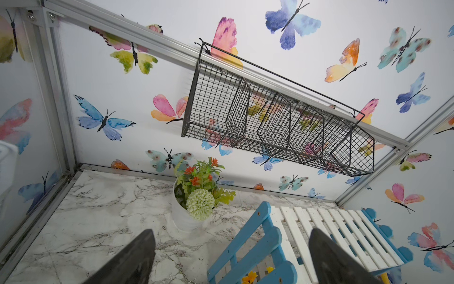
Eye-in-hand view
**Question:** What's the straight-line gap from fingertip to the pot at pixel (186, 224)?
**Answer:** My estimate: 375 millimeters.

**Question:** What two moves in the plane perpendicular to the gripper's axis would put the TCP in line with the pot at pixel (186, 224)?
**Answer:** Go 112 millimeters to the left and 279 millimeters down.

